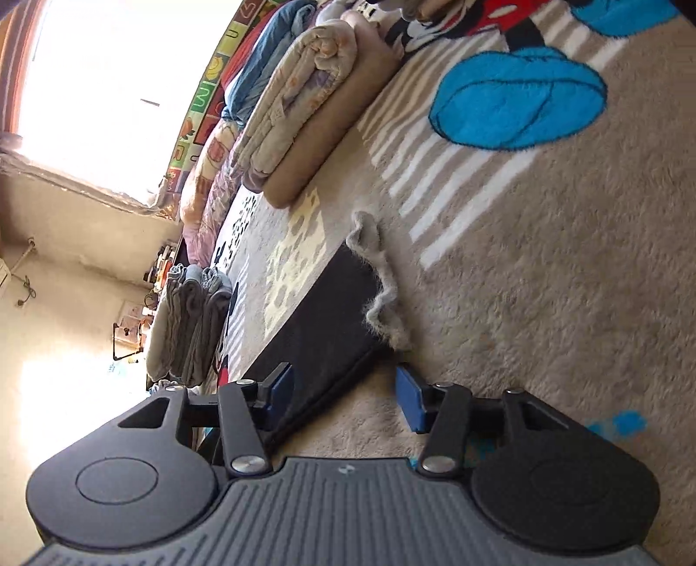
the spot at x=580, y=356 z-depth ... 7.8cm
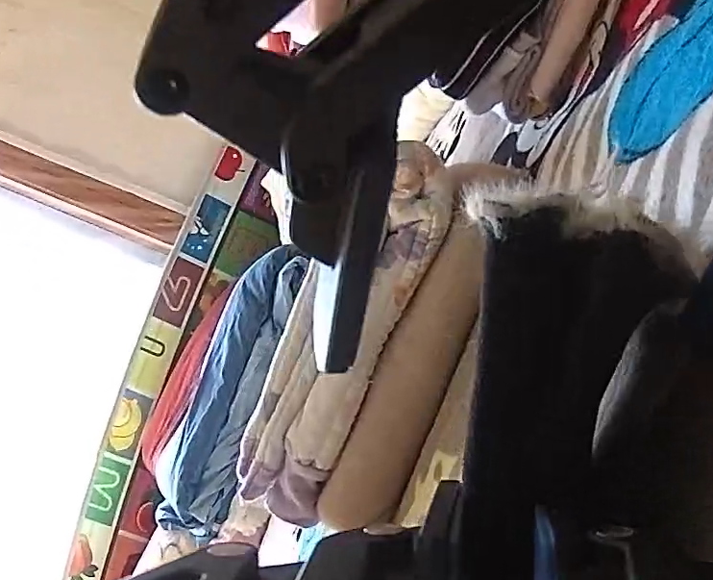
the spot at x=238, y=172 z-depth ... 178.6cm
